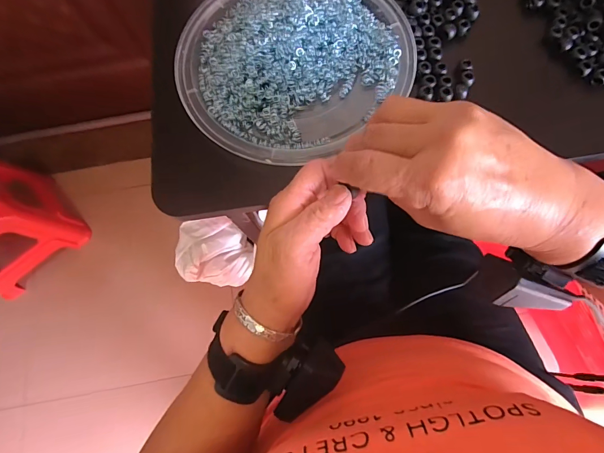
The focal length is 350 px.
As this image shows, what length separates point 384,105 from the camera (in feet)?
0.67

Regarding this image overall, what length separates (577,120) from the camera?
1.138ft

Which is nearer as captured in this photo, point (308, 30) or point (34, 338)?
point (308, 30)

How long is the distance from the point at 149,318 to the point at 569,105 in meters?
1.35

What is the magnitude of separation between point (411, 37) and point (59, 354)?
137.7 cm

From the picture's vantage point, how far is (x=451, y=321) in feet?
1.46

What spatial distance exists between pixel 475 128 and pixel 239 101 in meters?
0.24

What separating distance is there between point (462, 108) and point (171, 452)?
298 mm

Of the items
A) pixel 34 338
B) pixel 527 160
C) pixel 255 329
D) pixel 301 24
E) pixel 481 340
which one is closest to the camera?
pixel 527 160

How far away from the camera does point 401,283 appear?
48.2 cm

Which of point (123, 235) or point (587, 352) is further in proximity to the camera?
point (123, 235)

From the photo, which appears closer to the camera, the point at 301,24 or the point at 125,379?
the point at 301,24

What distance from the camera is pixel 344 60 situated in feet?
1.15

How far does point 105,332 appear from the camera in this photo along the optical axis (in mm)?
1252

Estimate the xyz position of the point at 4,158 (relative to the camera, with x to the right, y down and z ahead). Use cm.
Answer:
(-104.8, -24.4, 130.0)

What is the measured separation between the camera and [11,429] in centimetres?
109.2

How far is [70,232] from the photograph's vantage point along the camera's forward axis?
111.2cm

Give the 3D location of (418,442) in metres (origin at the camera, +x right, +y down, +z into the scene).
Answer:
(0.068, 0.124, 0.200)

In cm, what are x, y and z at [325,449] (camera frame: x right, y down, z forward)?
(1.5, 13.2, 21.0)

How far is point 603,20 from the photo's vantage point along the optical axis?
32.4cm

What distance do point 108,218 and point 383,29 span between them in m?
1.12

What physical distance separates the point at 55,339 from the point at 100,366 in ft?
0.55

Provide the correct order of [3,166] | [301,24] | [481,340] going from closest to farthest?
[301,24]
[481,340]
[3,166]
